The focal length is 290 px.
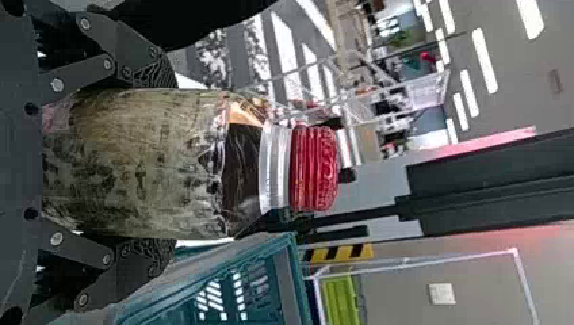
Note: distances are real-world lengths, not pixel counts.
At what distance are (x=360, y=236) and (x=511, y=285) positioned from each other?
959 millimetres

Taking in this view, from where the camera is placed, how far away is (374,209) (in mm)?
1326

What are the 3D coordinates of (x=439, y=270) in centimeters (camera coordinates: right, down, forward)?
(97.5, 69.8, 186.6)

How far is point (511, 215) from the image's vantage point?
1176 millimetres

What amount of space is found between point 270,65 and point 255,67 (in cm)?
33.5

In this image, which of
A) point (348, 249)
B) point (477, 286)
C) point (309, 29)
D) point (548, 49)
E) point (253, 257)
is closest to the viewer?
point (253, 257)

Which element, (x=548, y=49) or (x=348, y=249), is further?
(x=548, y=49)

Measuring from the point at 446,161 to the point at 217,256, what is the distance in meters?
1.246

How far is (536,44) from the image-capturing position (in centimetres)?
325.3

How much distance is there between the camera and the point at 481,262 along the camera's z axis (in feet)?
5.796

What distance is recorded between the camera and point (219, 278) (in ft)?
1.002

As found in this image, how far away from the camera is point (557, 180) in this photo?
3.390 feet

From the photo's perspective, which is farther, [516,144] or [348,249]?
[348,249]

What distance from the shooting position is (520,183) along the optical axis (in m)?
1.083

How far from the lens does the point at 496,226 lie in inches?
48.54

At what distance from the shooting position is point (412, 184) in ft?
4.343

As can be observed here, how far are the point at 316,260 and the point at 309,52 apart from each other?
344.1 cm

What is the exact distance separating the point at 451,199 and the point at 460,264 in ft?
2.971

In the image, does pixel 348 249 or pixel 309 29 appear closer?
pixel 348 249

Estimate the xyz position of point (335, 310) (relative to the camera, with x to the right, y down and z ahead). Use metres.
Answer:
(0.297, 0.927, 1.808)

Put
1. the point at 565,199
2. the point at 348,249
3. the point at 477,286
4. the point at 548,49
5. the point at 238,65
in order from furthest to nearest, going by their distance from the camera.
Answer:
the point at 548,49 > the point at 238,65 > the point at 348,249 > the point at 477,286 > the point at 565,199

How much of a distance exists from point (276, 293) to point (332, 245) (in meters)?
1.829

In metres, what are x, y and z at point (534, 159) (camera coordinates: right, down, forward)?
(0.956, -0.009, 1.123)
